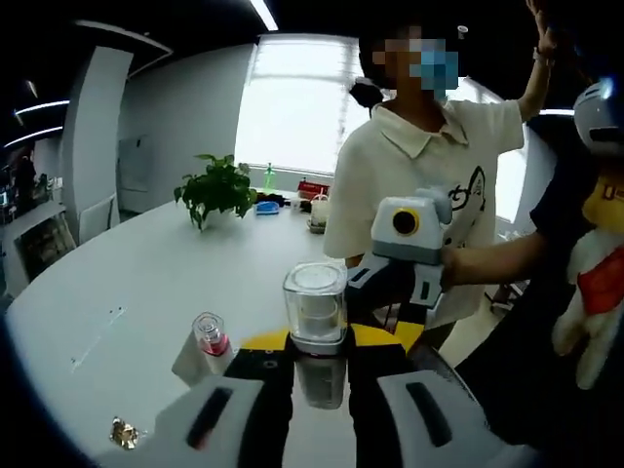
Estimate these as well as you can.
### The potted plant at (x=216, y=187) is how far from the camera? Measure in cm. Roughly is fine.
77 cm

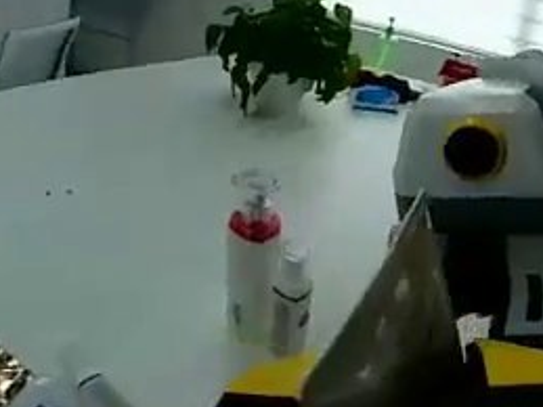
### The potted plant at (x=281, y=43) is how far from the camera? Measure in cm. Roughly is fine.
96 cm

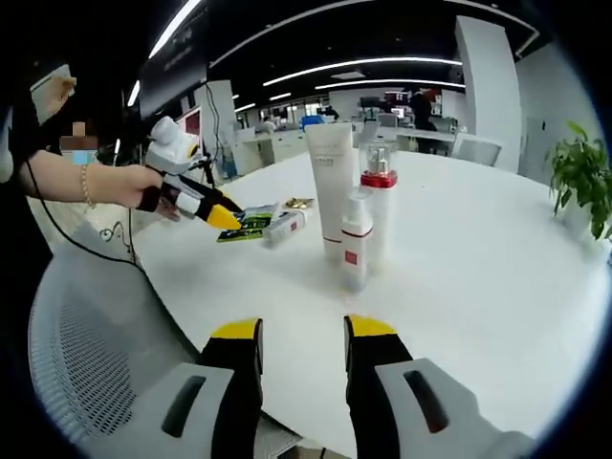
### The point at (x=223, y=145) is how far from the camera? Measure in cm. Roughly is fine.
367 cm

